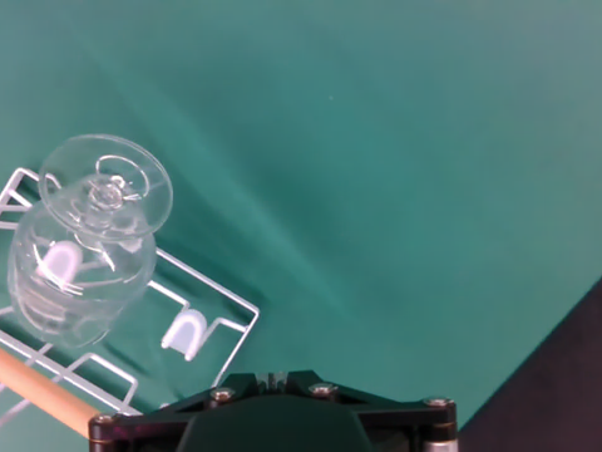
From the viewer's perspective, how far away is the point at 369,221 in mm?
482

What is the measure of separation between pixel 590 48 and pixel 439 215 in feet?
0.606

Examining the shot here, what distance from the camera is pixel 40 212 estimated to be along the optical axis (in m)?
0.327

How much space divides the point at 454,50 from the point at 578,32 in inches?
4.07

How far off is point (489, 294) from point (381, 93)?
19.2 centimetres

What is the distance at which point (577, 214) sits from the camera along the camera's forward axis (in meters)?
0.486

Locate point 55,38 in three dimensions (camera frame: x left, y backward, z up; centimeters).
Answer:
(20.6, -47.3, 15.8)

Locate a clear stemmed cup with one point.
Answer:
(88,246)

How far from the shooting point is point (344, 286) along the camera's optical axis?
0.482 meters

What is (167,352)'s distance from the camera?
1.563 feet

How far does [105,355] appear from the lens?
1.556 feet

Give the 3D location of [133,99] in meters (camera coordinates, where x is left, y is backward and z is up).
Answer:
(0.141, -0.475, 0.106)

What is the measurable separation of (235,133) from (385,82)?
0.437 ft

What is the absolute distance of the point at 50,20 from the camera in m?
0.472

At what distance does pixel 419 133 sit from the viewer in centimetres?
48.2
